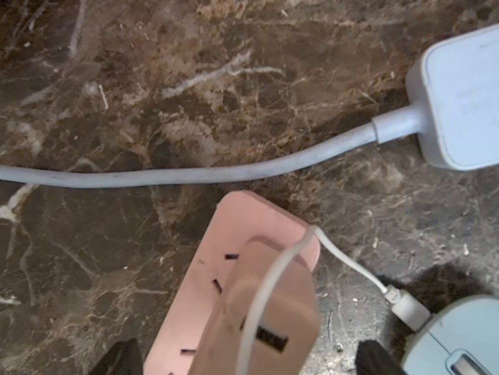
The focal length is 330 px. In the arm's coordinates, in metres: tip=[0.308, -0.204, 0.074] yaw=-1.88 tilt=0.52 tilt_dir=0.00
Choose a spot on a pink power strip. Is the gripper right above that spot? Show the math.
Pink power strip: pixel (247, 217)
Going straight down, the gripper lands at: (244, 360)
Gap right in the image ≈ -0.006 m
Gap up in the image ≈ 0.034 m
Image right, in the arm's axes = (cos(yaw), sin(yaw)) = (cos(-1.88), sin(-1.88)) = (-0.304, -0.953)
Image up, in the arm's axes = (-sin(yaw), cos(yaw)) = (0.953, -0.304)
Move = gap right × image right + gap up × image up = -0.006 × (-0.304, -0.953) + 0.034 × (0.953, -0.304) = (0.034, -0.005) m
Goal = tip + move = (0.308, -0.204) + (0.034, -0.005) = (0.342, -0.209) m
Length of the move = √(0.034² + (-0.005)²) = 0.034 m
Lined up (within 0.02 m)? 0.034 ≥ 0.02, so no
